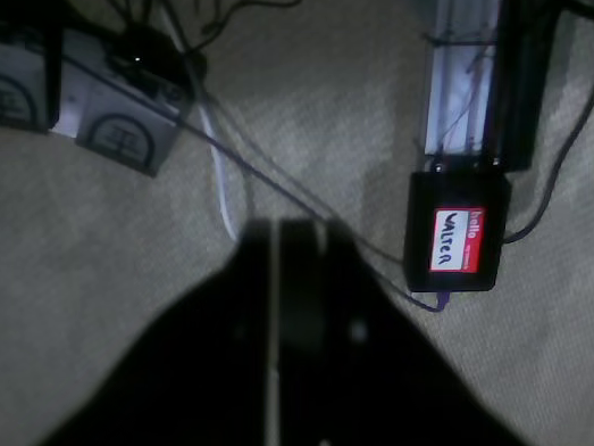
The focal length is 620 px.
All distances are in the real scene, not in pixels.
The distance from pixel (306, 105) to pixel (32, 256) is 336 mm.
The 3D distance between pixel (83, 329) and pixel (563, 264) comes to 550 mm.
The depth of pixel (36, 273) is 676 mm.
